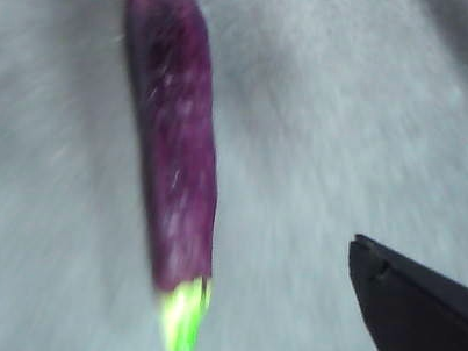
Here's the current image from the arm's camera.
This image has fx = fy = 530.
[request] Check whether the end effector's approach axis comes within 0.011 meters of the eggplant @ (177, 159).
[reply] No
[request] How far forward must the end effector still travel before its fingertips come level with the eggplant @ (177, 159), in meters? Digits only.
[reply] 0.119
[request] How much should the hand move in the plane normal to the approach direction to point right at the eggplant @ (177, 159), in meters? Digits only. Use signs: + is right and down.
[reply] (0.002, 0.022)
